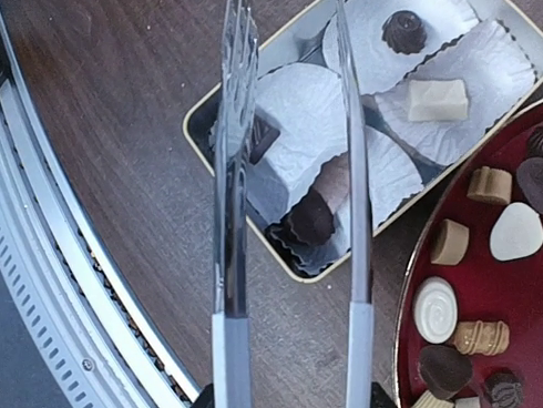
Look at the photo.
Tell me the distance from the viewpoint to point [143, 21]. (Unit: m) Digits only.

0.277

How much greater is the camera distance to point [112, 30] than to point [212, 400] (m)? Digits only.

0.205

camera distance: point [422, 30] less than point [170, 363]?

Yes.

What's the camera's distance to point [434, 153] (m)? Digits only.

0.200

